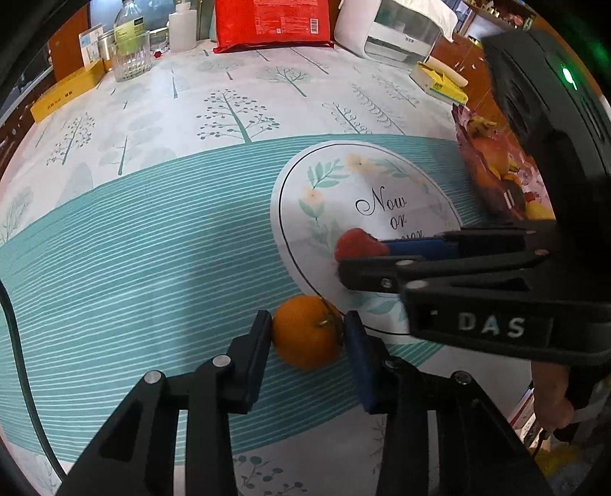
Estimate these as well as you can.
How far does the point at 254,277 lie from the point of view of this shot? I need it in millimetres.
147 millimetres

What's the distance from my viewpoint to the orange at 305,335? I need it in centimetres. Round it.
10 centimetres

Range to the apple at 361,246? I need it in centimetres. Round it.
14 centimetres

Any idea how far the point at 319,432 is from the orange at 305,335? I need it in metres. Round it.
0.07 metres

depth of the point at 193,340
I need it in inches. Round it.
5 inches

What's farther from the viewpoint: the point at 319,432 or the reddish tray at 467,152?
the reddish tray at 467,152

